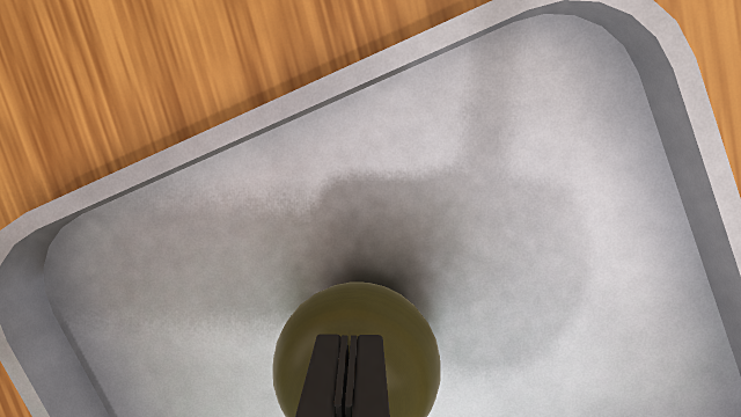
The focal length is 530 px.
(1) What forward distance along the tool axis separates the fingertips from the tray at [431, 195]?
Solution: 65 millimetres
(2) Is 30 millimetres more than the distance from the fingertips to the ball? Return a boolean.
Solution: true
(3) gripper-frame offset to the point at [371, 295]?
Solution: right: 5 millimetres, up: 1 millimetre and forward: 26 millimetres
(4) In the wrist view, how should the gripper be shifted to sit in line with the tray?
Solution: right: 26 millimetres and up: 16 millimetres
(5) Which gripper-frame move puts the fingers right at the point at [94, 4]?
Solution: left: 99 millimetres, up: 77 millimetres and forward: 97 millimetres
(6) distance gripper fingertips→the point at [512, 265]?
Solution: 79 millimetres
